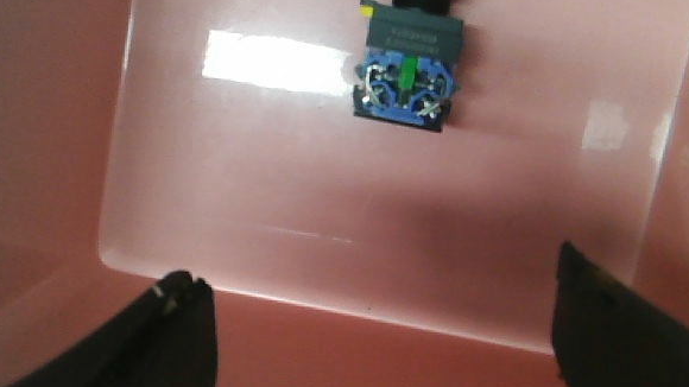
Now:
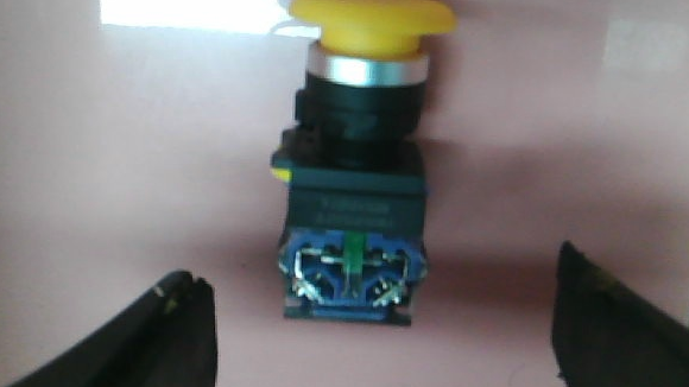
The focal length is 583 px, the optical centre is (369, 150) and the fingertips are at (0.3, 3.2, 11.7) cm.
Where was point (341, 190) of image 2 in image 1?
[405, 24]
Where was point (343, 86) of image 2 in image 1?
out of view
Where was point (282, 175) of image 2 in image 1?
[366, 11]
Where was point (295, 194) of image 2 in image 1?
[373, 23]
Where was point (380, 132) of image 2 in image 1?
out of view
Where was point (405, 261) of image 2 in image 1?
[442, 83]
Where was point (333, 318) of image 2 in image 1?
[387, 120]
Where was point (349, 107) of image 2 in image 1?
out of view
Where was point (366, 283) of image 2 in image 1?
[414, 97]
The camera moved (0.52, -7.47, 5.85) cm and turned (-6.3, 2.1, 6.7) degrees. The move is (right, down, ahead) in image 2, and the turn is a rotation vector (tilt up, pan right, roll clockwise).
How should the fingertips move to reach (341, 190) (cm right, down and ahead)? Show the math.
In image 1: (405, 24)
Lens distortion: small
With the camera's turn undone = (405, 24) rotated by (6.3, -2.1, -6.7) degrees = (365, -47)
Parallax in y = -47 - 190 = -237 px
Pixels from centre = -47 - 150 = -197 px
Depth = (focal length · move down - pixels from centre · move ahead) / parallax = (583 · (-7.47) - (-197) · 5.85) / (-237) = (-4355.01 - (-1152.45)) / (-237) = -3202.56 / (-237) = 13.5 cm
Right of the camera = (x - centre x) · depth / focal length = (341 - 369) · 13.5 / 583 = -0.6 cm
Down from the camera = (y - centre y) · depth / focal length = (190 - 150) · 13.5 / 583 = 0.9 cm
Offset = (right, down, depth) - fingertips = (-0.6, 0.9, 13.5) - (0.3, 3.2, 11.7) = (-0.9, -2.3, 1.8) cm
Between the fingers? no
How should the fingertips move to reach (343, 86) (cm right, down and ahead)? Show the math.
In image 1: out of view, so can't triangulate
Estimated depth ≈ 12.7 cm
Right of the camera = (x - centre x) · depth / focal length = (343 - 369) · 12.7 / 583 = -0.6 cm
Down from the camera = (y - centre y) · depth / focal length = (86 - 150) · 12.7 / 583 = -1.4 cm
Offset = (right, down, depth) - fingertips = (-0.6, -1.4, 12.7) - (0.3, 3.2, 11.7) = (-0.9, -4.6, 1.0) cm
Between the fingers? no
